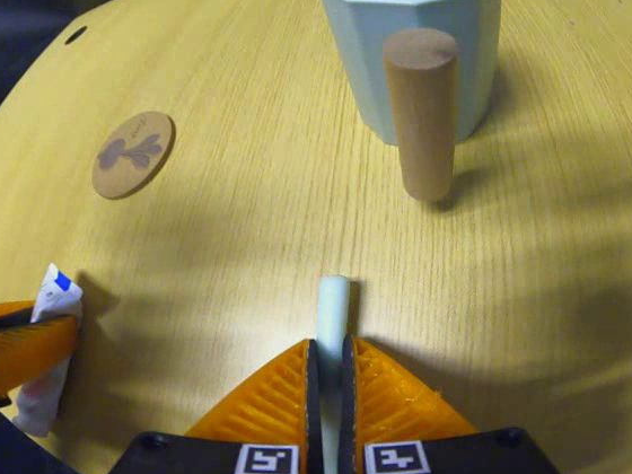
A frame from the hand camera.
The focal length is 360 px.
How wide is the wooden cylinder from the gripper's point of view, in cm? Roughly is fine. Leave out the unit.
2
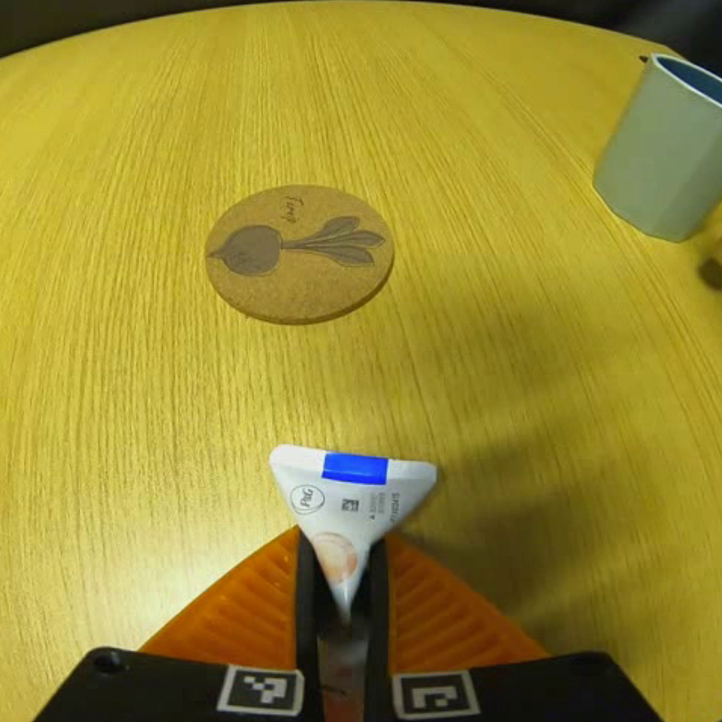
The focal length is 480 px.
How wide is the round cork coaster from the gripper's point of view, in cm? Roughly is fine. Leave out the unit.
8
